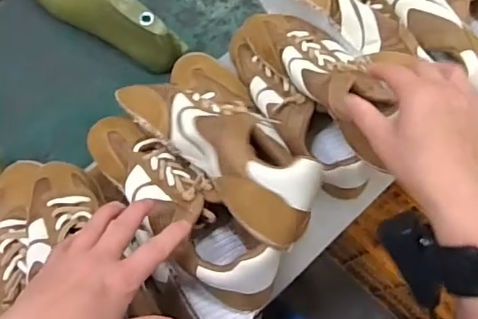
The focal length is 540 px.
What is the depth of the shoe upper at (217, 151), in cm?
47.4
